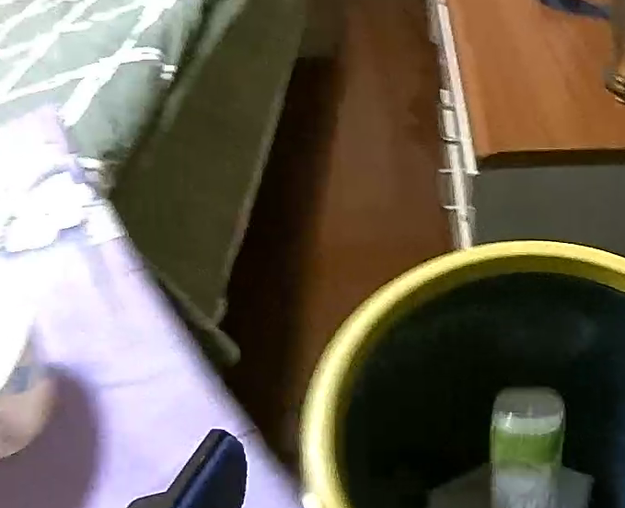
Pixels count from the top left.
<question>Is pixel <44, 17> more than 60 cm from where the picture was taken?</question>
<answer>yep</answer>
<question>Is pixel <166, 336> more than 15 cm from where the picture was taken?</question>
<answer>yep</answer>
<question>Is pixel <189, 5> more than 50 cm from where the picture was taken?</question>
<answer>yep</answer>
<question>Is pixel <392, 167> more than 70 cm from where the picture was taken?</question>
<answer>yep</answer>
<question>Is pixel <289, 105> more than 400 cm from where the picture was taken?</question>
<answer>nope</answer>
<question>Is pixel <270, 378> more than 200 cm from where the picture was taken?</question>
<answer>nope</answer>
